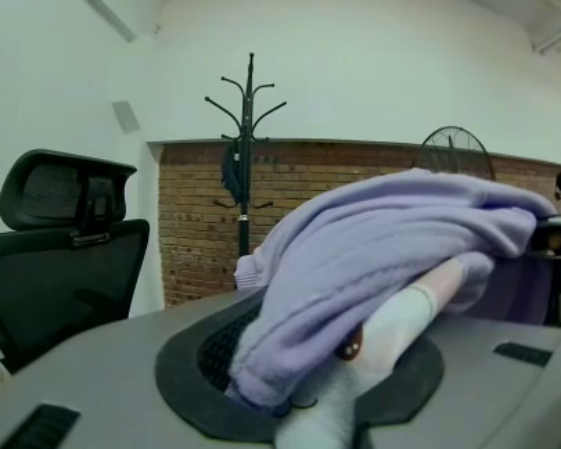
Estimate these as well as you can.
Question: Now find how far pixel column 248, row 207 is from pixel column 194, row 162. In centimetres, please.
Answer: ~49 cm

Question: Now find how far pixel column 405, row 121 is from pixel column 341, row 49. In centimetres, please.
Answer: ~63 cm

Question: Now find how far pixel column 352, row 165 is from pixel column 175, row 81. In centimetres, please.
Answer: ~133 cm

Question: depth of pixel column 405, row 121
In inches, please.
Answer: ~42 in

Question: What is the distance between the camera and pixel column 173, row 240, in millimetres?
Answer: ~1427 mm

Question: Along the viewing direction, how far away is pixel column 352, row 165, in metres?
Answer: ~1.29 m

